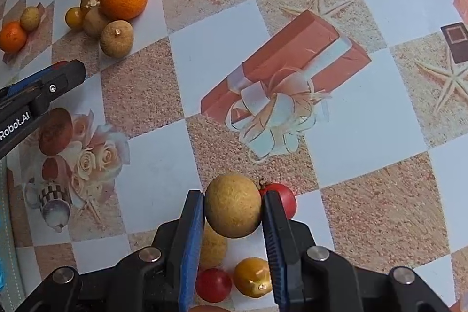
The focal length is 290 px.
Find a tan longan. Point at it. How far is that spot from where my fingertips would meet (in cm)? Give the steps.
Where the fingertips would meet: pixel (233, 207), depth ≈ 12.9 cm
Tan longan: pixel (233, 205), depth ≈ 10.7 cm
Ahead = object depth - fingertip depth = 10.7 - 12.9 = -2.2 cm
Right of the fingertips ≈ 0.0 cm
Down from the fingertips ≈ -0.7 cm
Distance = √(ahead² + right² + down²) = √((-2.2)² + 0.0² + (-0.7)²) = 2.3 cm
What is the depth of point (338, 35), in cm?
15.9
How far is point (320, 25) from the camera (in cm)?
16.3
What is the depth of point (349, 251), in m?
0.139
